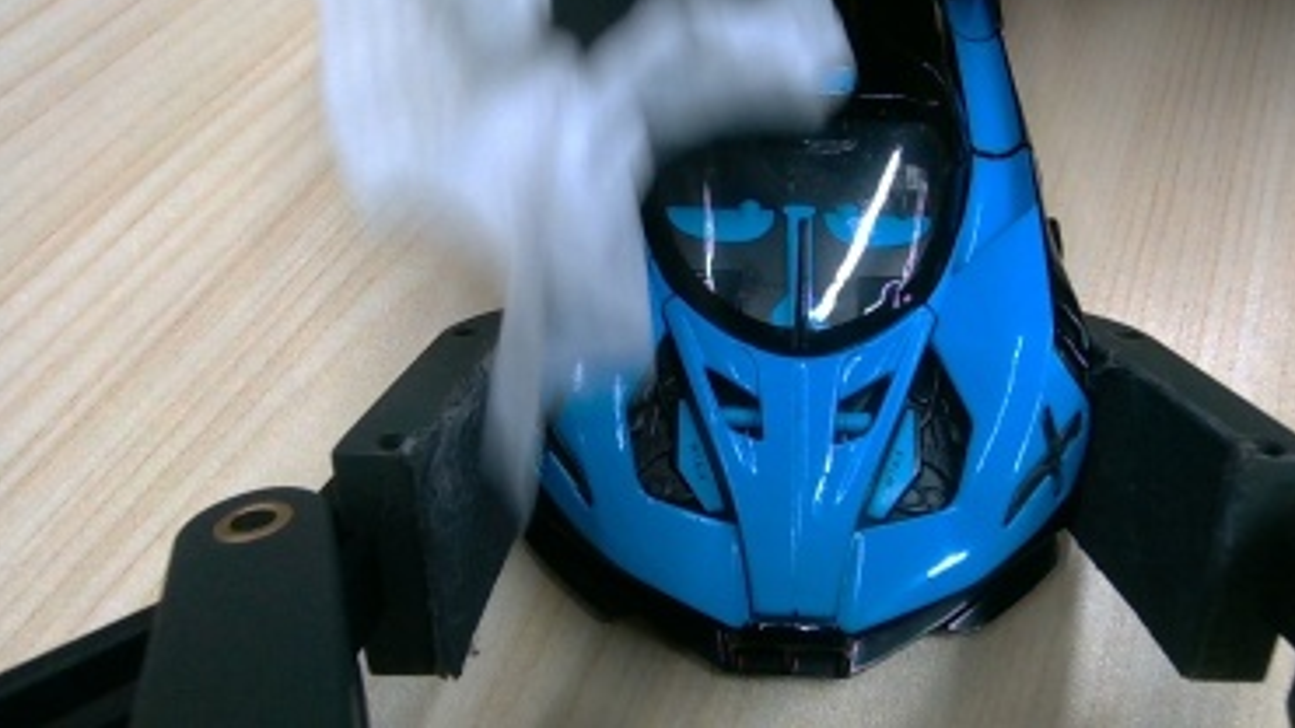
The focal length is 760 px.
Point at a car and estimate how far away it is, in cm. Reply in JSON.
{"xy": [806, 488], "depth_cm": 7.7}
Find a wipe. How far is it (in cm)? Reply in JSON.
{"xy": [502, 127], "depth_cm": 9.2}
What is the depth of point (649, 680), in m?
0.093
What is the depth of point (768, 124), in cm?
9.1
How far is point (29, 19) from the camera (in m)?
0.155
